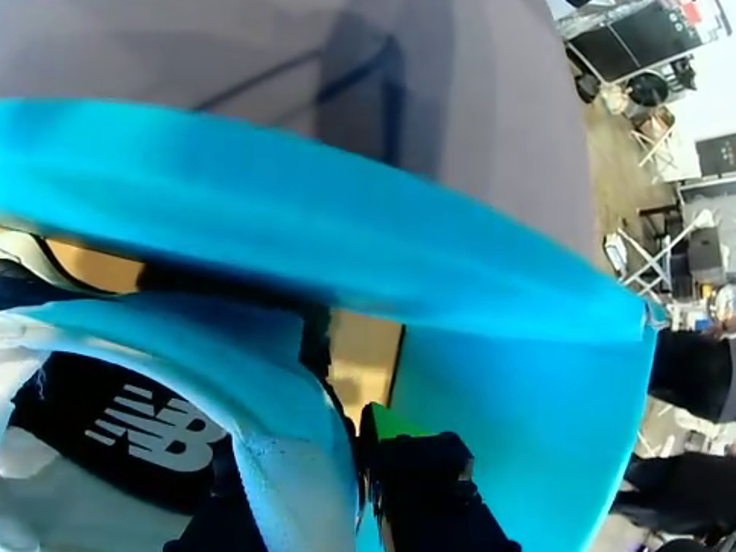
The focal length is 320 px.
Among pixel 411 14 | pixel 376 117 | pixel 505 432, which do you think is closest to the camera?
pixel 505 432

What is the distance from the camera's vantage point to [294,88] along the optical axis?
0.561 feet

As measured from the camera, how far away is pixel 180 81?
0.472ft

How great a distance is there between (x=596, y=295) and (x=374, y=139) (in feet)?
0.555

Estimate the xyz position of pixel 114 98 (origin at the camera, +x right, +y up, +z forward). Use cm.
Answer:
(-15.1, 11.0, 12.7)

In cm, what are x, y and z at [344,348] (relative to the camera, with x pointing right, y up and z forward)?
(-1.2, -3.9, 16.8)

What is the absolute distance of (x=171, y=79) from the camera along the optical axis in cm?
14.2

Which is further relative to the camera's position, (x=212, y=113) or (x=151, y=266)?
(x=212, y=113)

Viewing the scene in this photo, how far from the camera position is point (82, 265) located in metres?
0.118

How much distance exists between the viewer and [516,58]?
26.5 cm

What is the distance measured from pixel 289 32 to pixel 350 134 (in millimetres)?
94

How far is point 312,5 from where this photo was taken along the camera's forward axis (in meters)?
0.180

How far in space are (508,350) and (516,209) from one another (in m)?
0.166

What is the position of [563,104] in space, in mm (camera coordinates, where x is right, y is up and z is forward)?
(237, 204, 292)

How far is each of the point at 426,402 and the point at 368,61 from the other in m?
0.220

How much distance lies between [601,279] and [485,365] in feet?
0.244

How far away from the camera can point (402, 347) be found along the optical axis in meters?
0.177

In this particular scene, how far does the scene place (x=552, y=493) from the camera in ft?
0.227

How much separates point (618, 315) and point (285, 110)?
0.187m

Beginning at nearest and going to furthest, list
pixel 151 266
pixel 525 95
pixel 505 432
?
pixel 505 432 < pixel 151 266 < pixel 525 95

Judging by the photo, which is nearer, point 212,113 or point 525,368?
point 525,368

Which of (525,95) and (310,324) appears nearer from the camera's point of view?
(310,324)

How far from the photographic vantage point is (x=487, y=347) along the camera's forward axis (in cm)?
11.6
